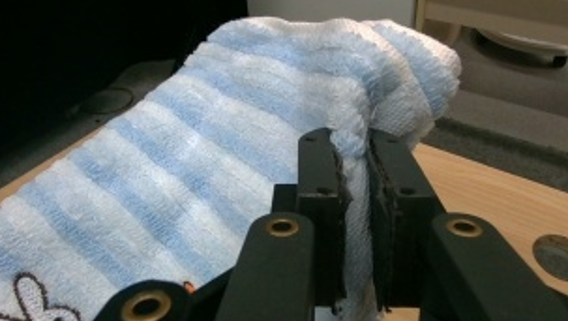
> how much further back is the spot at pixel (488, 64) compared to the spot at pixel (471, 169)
My estimate is 1.202 meters.
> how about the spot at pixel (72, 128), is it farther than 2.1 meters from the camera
nope
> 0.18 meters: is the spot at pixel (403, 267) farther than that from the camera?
nope
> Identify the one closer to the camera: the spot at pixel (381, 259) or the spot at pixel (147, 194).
It's the spot at pixel (381, 259).
